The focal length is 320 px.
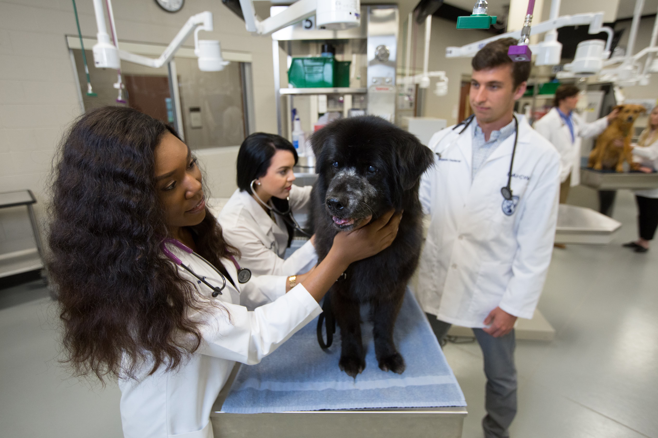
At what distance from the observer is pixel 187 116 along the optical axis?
4.62 meters

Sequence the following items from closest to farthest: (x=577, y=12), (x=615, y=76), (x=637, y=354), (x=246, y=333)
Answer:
(x=246, y=333)
(x=577, y=12)
(x=637, y=354)
(x=615, y=76)

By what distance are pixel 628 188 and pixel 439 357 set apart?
2.91m

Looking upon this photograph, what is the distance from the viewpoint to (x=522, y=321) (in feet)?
8.21

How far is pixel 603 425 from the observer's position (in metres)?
1.75

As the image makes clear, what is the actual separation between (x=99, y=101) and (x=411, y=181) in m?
1.42

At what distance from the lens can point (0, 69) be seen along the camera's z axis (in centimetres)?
167

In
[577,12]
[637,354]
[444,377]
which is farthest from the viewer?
[637,354]

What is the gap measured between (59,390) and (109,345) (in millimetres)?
1855

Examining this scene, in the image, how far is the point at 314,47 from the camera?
9.02 feet

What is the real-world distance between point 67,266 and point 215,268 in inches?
15.1

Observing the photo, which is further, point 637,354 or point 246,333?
point 637,354

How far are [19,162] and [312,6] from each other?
7.55ft

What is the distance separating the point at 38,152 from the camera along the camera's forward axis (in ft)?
6.88

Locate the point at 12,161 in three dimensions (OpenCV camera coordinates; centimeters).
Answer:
(-207, -38, 207)

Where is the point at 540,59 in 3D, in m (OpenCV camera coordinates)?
(0.95, -0.72, 1.43)

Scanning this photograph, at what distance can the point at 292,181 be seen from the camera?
62.3 inches

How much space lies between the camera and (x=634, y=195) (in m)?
4.19

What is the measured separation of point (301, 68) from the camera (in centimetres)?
244

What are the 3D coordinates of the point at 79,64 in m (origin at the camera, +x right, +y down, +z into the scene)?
(-2.38, -1.48, 3.03)

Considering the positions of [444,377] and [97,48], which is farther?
[97,48]

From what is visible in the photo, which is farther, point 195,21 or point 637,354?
point 637,354

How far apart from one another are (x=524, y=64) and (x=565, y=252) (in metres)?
3.69
